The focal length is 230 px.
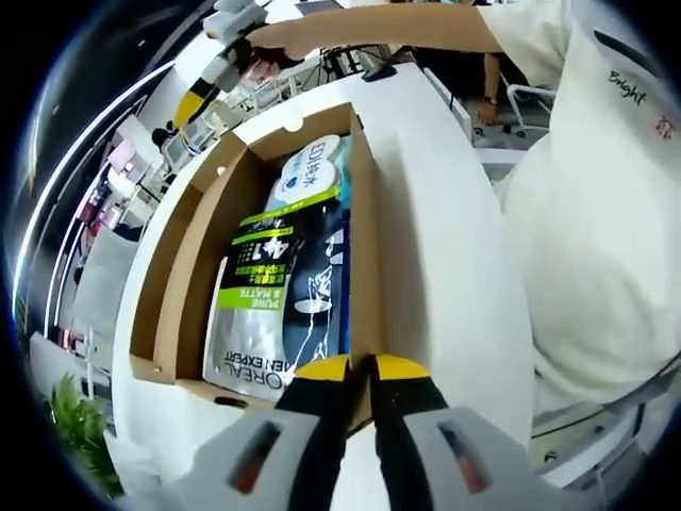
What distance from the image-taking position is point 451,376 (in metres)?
0.146

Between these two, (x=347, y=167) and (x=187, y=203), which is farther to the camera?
(x=187, y=203)

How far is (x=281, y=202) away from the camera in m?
0.203

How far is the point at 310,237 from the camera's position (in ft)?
0.548

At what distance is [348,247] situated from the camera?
152 millimetres

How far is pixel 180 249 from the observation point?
0.860ft

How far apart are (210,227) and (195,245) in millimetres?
33

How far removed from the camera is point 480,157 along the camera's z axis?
353 mm

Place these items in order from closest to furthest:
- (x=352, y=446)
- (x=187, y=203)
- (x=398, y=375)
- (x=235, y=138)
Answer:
(x=398, y=375), (x=352, y=446), (x=235, y=138), (x=187, y=203)

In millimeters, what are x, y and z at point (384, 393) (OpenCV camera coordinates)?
(10, 51, 73)

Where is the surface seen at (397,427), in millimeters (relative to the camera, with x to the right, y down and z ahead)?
(12, 51, 53)

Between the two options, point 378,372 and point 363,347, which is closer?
point 378,372

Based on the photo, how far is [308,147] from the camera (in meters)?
0.237

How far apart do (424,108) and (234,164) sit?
32.9 cm

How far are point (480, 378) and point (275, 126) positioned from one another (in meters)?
0.681

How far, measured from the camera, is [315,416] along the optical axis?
59 mm

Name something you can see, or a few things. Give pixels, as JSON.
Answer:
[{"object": "white garment", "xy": [596, 213]}, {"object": "shoe box", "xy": [367, 245]}]

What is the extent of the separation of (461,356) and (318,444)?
0.464 feet
